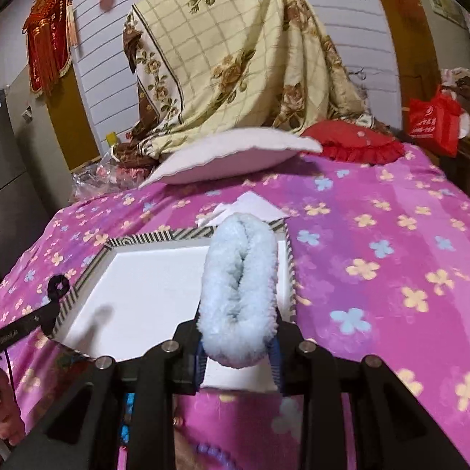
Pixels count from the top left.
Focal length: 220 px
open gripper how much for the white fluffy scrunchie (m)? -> 0.032 m
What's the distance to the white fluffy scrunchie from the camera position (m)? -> 0.086 m
